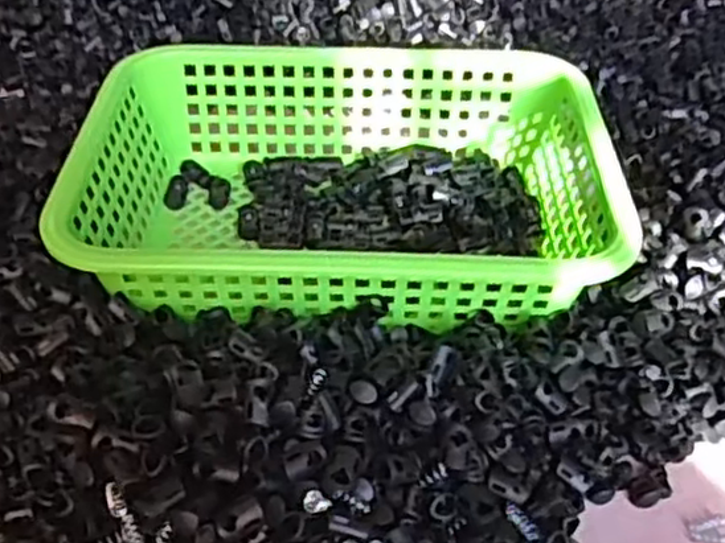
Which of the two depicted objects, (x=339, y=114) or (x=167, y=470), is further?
(x=339, y=114)

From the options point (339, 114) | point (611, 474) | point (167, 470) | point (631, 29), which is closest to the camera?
point (167, 470)

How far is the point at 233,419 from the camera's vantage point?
35.3cm

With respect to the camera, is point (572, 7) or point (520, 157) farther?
point (572, 7)

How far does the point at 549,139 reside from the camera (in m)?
0.546

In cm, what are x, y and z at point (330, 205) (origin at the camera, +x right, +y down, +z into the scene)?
(-2.1, -4.2, 53.7)

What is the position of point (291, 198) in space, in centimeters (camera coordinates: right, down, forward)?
(-4.6, -4.7, 54.3)

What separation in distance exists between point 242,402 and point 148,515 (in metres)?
0.062

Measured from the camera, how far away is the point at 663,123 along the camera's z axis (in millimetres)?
623

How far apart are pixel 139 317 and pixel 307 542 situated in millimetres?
157

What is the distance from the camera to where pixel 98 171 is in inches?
18.47

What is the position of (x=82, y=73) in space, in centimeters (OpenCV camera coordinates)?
(-21.0, -14.9, 62.6)

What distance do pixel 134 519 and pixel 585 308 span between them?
0.882 feet

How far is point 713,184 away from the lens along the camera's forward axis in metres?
0.550

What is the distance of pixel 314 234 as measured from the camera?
0.516 metres

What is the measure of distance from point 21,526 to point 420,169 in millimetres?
330

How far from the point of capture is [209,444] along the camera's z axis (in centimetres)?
34.4

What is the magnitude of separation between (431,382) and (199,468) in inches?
4.37

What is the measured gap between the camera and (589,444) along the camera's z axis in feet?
1.307

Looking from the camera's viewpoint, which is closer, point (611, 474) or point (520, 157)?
point (611, 474)

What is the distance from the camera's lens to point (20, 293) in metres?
0.415

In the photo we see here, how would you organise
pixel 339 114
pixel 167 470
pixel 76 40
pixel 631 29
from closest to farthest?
1. pixel 167 470
2. pixel 339 114
3. pixel 76 40
4. pixel 631 29
